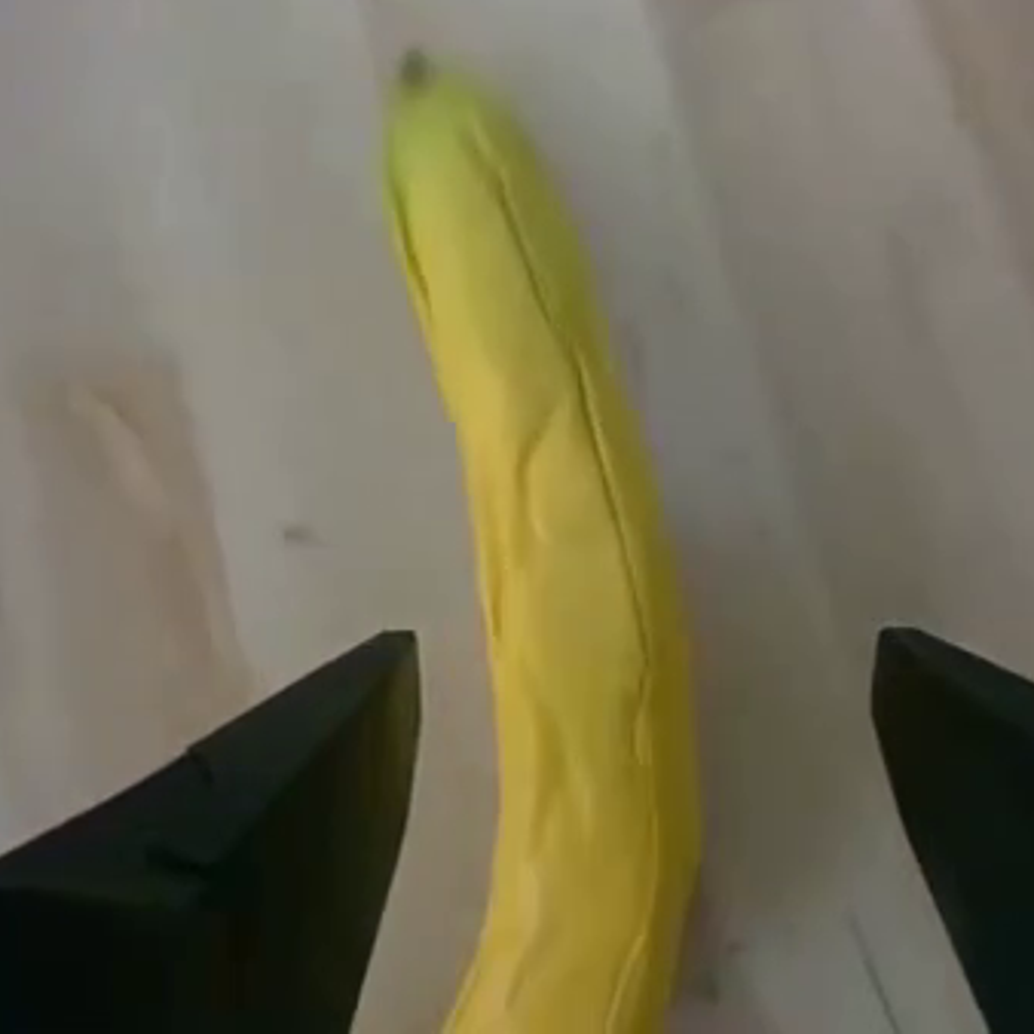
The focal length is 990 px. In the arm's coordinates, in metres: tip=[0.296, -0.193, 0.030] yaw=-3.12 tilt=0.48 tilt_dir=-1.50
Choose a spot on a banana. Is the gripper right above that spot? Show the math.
Banana: pixel (549, 588)
Where the gripper would land: (648, 659)
Offset right in the picture ~ -0.012 m
Offset up in the picture ~ 0.008 m
Picture right, in the arm's axes = (cos(yaw), sin(yaw)) = (cos(-3.12), sin(-3.12)) = (-1.000, -0.022)
Picture up, in the arm's axes = (-sin(yaw), cos(yaw)) = (0.022, -1.000)
Move = offset right * picture right + offset up * picture up = -0.012 * (-1.000, -0.022) + 0.008 * (0.022, -1.000) = (0.012, -0.008) m
New position = tip + move = (0.296, -0.193) + (0.012, -0.008) = (0.308, -0.201) m
Distance to move = sqrt(0.012**2 + (-0.008)**2) = 0.014 m
Lined up (within 0.02 m)? 0.014 < 0.02, so yes
